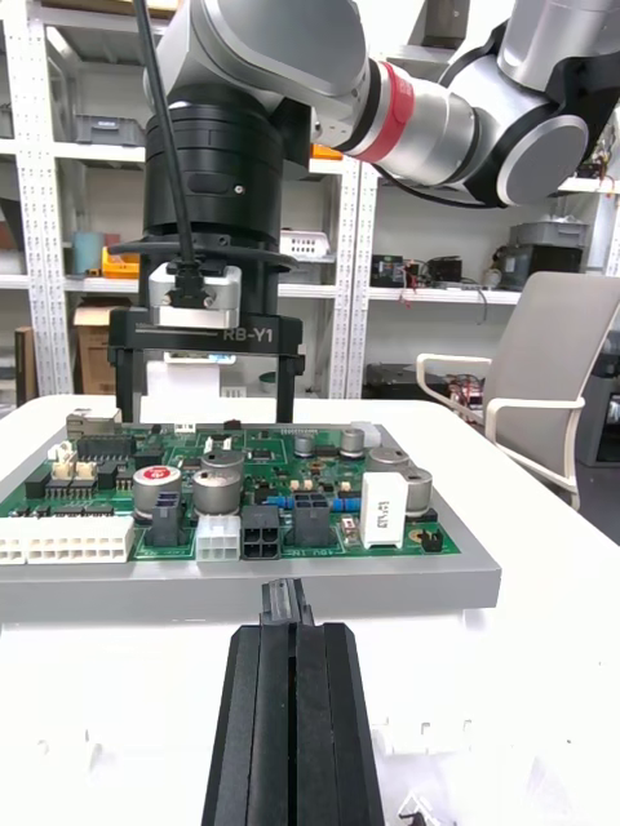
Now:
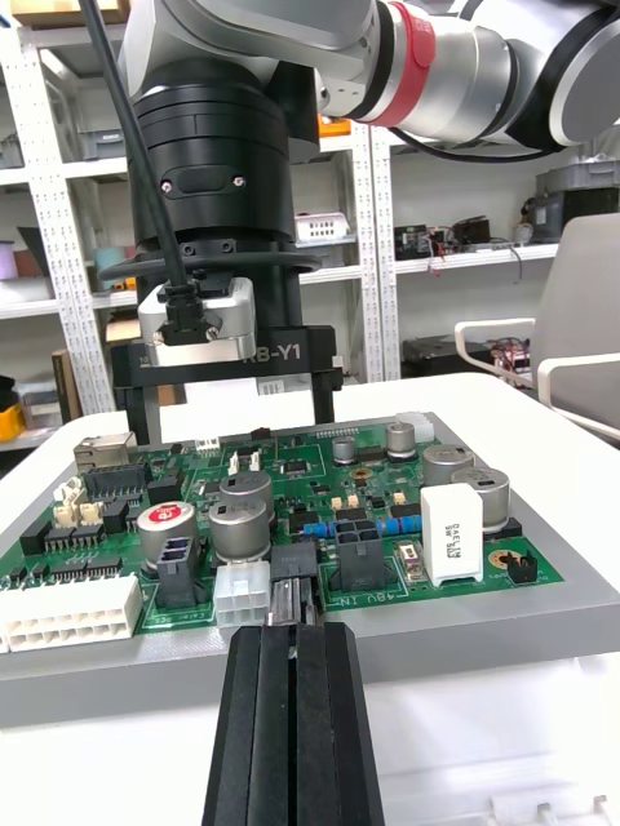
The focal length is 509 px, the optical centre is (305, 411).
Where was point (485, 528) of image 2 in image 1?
[409, 512]
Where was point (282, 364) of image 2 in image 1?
moved
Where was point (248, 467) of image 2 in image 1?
[222, 450]
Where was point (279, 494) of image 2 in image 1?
[247, 474]
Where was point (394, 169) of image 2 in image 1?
[379, 200]
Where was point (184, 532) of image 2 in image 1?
[173, 488]
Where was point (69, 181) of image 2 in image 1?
[57, 160]
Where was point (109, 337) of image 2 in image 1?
[77, 321]
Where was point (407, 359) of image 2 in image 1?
[369, 383]
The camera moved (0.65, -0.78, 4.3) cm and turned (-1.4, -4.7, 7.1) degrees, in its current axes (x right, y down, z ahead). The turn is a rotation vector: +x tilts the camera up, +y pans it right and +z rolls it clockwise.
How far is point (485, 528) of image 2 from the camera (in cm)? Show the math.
Same point in image 1: (409, 512)
Lens distortion: small
Without the rotation = (409, 512) rotated by (1.4, 4.7, -7.1) degrees = (464, 485)
Disparity in y = 485 - 528 = -43 px
Pixels from centre = 485 - 411 = 74 px
Depth = (focal length × move down - pixels from centre × move ahead) / disparity = (509 × (-0.78) - 74 × 4.3) / (-43) = (-397.02 - 318.2) / (-43) = -715.22 / (-43) = 16.6 cm
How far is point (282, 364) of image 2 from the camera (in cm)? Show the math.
Same point in image 1: it moved, so can't triangulate
Depth ≈ 29.3 cm
